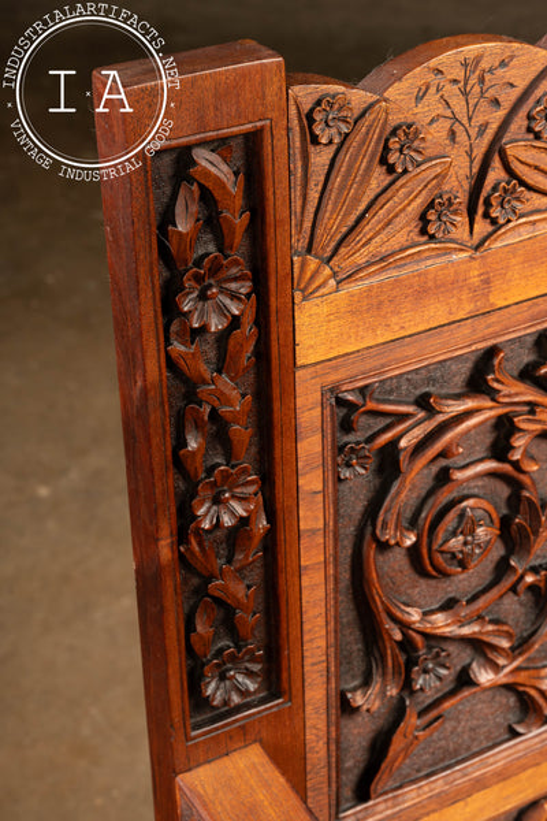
between the carved daisy flower at column 215, row 292 and the carved leaf motif at column 380, row 646 which is further from camera
Answer:
the carved leaf motif
how wide the carved daisy flower at column 215, row 292 is, in mm? No need to be exact. Don't use digits.
Answer:
forty millimetres
How long is the carved leaf motif at column 380, row 646 from one end to the other, in mm? No need to be exact. Don't use digits.
Answer:
ninety-five millimetres
